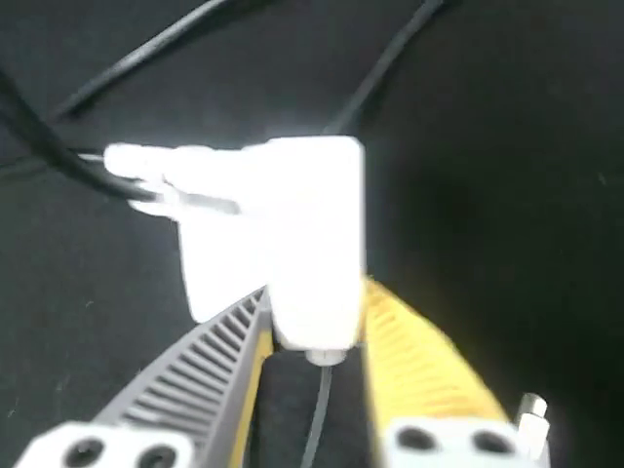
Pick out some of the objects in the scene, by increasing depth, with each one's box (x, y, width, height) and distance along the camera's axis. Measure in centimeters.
black cable: [323, 0, 125, 135], 15.1 cm
black cable: [53, 0, 175, 118], 15.7 cm

